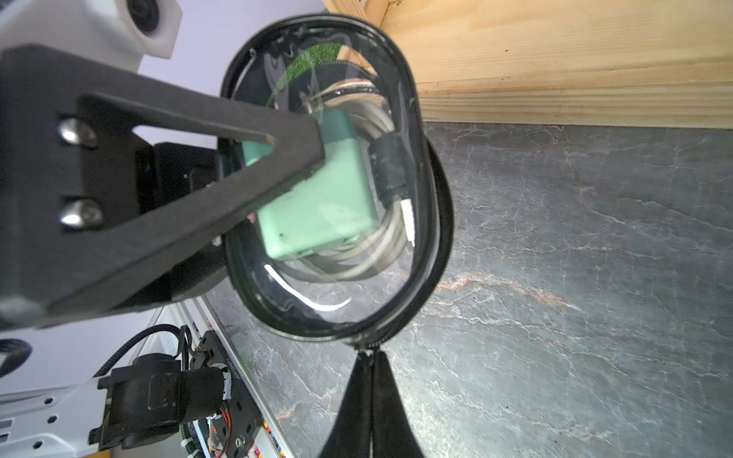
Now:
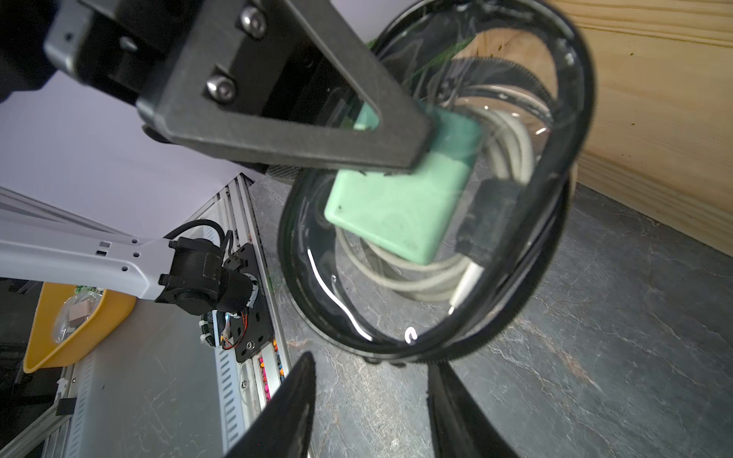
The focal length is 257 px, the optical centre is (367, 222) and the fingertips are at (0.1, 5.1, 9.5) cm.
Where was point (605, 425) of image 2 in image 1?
[598, 343]
